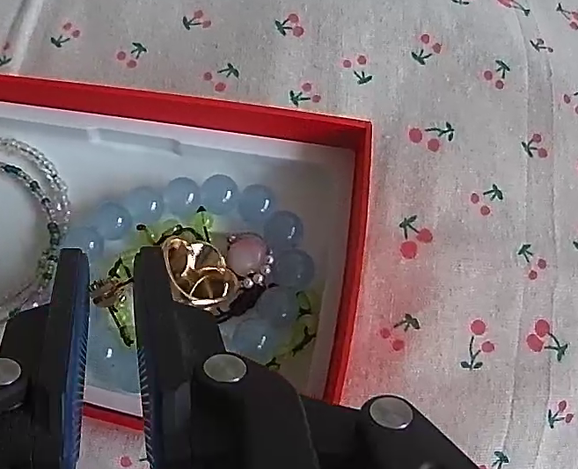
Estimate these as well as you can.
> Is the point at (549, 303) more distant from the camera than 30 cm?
nope
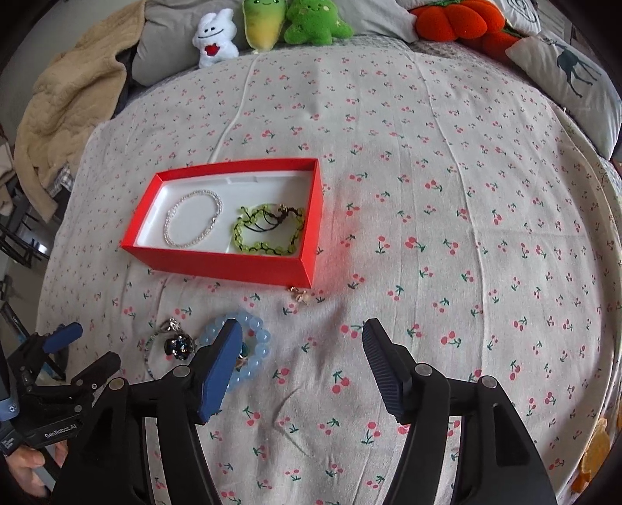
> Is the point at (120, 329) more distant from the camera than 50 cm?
nope
